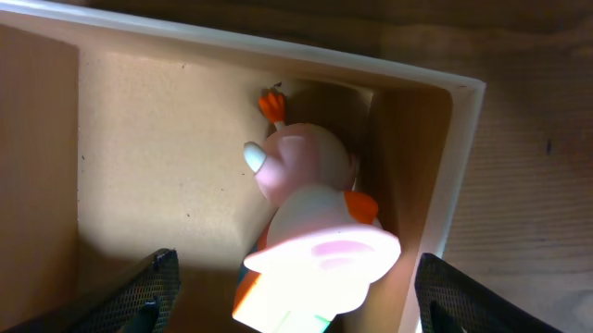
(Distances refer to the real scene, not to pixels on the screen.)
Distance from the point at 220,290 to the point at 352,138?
14.2 cm
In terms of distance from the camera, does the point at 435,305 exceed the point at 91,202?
no
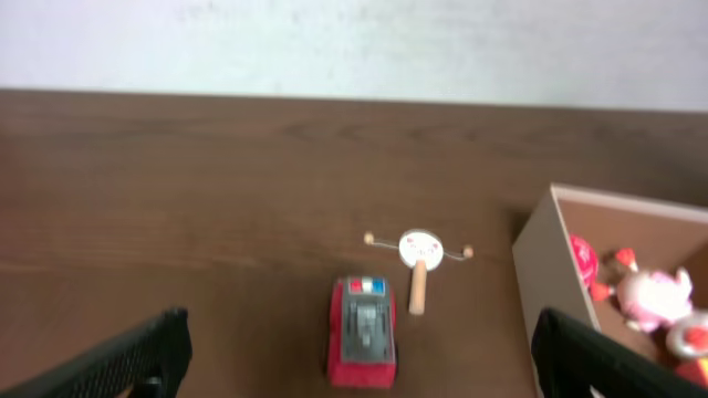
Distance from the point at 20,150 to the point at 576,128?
86.2 cm
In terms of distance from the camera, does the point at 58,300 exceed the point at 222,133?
no
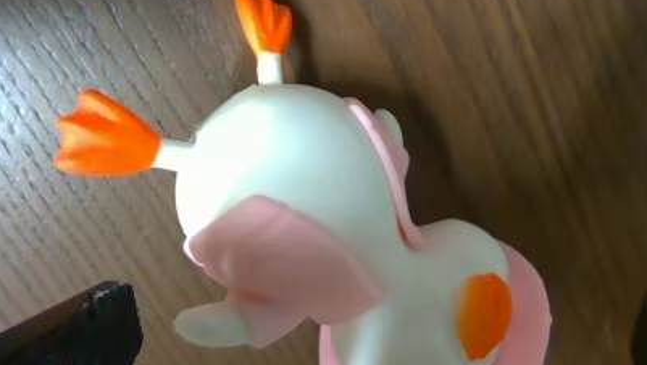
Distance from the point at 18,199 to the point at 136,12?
6.2 cm
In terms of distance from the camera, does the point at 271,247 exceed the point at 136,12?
no
